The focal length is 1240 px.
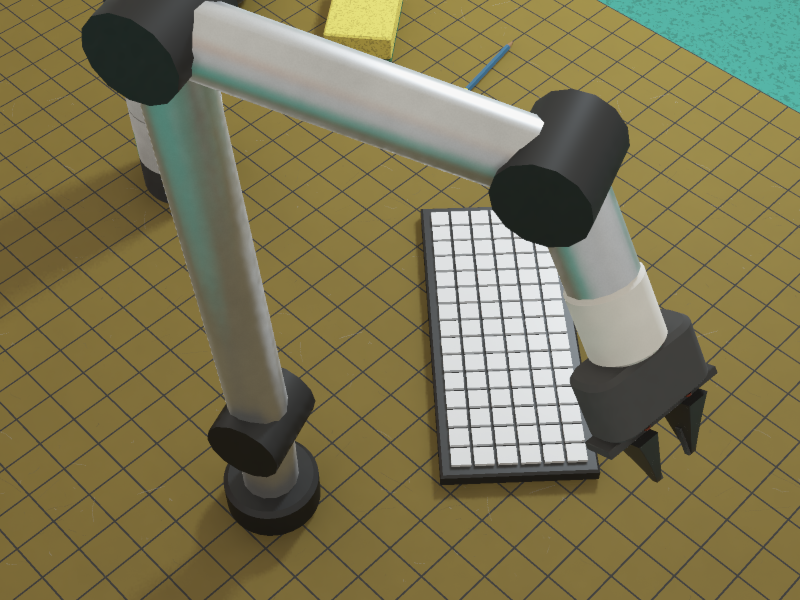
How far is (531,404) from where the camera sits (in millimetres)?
1041

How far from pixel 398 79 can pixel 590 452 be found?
473mm

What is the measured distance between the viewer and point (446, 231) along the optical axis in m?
1.165

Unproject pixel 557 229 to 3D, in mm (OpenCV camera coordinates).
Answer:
(82, -37, 645)

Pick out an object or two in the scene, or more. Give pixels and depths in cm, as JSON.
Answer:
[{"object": "pencil", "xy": [489, 66], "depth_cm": 133.2}]

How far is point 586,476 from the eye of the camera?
39.63 inches

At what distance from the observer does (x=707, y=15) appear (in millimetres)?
2540

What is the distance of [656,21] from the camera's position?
2.528m

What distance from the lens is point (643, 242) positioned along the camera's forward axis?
1.178 m

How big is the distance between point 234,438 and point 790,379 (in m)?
0.497

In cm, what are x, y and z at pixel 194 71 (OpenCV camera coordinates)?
(-10.6, -11.8, 63.7)

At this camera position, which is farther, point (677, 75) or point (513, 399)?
point (677, 75)

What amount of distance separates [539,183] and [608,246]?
0.058 meters

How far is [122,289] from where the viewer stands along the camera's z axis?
1.143m

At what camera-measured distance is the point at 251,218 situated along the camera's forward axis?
1.200 meters

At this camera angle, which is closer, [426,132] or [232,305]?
[426,132]

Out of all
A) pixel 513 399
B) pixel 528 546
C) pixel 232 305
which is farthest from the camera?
pixel 513 399

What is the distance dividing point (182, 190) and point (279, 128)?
1.910 feet
